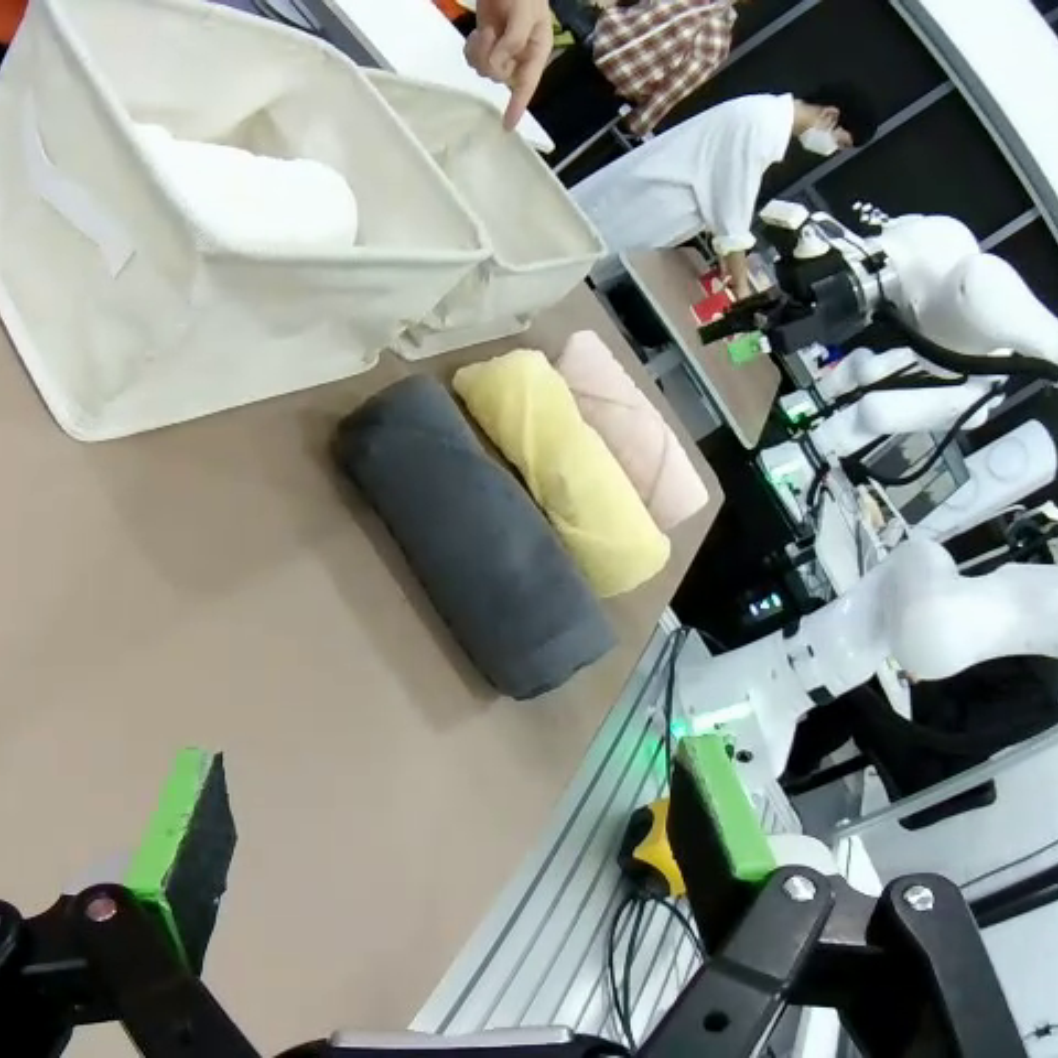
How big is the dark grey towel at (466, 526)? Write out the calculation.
Actual size ≈ 20.5 cm
Edge pixels: (378, 394), (567, 679)
Apparent size = √((567 - 378)² + (679 - 394)²) = 342 px
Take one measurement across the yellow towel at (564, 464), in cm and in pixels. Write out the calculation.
Actual size ≈ 21.8 cm
Edge pixels: (490, 359), (647, 581)
Apparent size = √((647 - 490)² + (581 - 359)²) = 272 px
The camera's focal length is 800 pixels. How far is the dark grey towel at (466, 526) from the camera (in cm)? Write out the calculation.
Distance = focal length · actual size / apparent size = 800 · 20.5 / 342 = 48.0 cm
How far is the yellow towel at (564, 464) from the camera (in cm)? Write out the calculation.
Distance = focal length · actual size / apparent size = 800 · 21.8 / 272 = 64.1 cm
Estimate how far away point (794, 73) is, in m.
3.461
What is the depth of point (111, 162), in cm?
30.7
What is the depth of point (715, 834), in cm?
11.3
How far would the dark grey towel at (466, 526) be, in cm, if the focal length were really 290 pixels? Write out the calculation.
Distance = focal length · actual size / apparent size = 290 · 20.5 / 342 = 17.4 cm
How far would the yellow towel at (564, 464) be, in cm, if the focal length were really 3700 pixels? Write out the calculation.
Distance = focal length · actual size / apparent size = 3700 · 21.8 / 272 = 296.5 cm
